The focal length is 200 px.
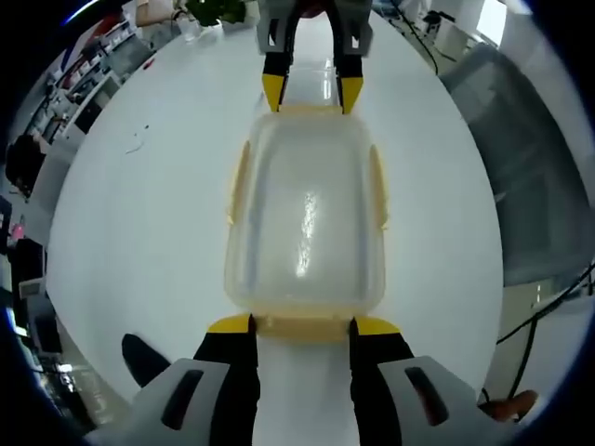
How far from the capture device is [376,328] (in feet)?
0.269

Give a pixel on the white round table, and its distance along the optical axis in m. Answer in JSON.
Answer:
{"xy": [139, 232], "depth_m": 0.198}

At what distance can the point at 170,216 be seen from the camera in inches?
7.91

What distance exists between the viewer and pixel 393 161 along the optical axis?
0.203 metres

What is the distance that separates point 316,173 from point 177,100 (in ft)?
1.138

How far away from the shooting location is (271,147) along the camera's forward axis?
19.5 centimetres

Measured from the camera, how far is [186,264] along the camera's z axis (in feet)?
0.600

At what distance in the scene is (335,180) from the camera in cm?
17.4

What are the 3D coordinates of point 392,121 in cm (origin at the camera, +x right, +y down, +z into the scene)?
(12.3, -14.1, 22.3)

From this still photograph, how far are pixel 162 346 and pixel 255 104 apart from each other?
13.60 inches

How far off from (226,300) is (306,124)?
0.198 meters

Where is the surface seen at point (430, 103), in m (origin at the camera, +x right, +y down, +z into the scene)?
(0.219, -0.206, 0.236)

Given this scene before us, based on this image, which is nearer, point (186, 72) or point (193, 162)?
point (193, 162)

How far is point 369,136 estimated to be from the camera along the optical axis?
215 mm

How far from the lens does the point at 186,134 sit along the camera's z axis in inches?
9.44

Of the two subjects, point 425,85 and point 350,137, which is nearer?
point 350,137

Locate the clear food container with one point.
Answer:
(305, 223)

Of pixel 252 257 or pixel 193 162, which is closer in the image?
pixel 252 257

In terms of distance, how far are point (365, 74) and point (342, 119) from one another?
0.178 metres
